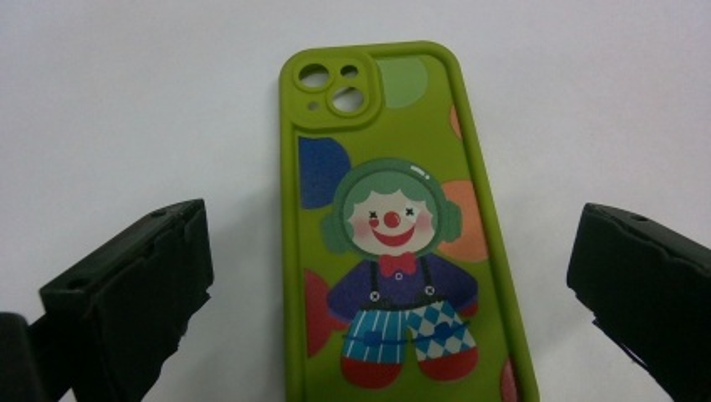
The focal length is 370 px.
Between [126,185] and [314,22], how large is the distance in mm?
113

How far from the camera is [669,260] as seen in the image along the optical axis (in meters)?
0.064

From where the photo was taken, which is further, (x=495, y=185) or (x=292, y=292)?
(x=495, y=185)

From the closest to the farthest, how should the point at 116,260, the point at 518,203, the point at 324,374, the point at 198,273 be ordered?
1. the point at 116,260
2. the point at 198,273
3. the point at 324,374
4. the point at 518,203

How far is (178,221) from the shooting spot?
78mm

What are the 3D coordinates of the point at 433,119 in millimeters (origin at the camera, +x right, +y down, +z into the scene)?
(31, -32, 144)

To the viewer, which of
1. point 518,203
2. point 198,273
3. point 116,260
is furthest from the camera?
point 518,203

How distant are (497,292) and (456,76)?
8.7 cm

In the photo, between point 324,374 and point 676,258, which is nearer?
point 676,258

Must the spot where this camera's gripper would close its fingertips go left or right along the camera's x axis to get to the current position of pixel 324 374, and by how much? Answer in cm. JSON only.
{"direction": "left", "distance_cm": 1.9}

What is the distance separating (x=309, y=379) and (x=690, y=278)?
96 mm

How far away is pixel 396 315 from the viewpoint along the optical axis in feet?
0.383

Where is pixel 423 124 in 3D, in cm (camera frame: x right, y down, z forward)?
(2.6, -3.0, 14.3)

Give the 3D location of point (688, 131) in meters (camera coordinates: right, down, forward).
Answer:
(0.140, -0.030, 0.152)

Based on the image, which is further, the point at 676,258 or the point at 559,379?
the point at 559,379

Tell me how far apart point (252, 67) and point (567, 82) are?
0.468ft

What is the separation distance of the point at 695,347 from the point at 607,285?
0.019 m

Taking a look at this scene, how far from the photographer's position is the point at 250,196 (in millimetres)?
145

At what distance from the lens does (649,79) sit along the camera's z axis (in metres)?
0.162

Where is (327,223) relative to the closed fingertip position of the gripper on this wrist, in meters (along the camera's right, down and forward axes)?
(-0.019, 0.000, 0.015)

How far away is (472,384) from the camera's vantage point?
10.9 cm

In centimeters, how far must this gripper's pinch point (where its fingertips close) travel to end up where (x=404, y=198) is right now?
2.1

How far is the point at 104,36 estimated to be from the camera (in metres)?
0.176

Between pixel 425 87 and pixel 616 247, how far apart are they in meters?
0.096

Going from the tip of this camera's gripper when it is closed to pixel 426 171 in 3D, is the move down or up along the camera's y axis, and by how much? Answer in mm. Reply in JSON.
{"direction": "up", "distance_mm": 19}

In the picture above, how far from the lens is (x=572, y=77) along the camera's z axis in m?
0.163

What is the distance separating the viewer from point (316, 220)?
129 millimetres
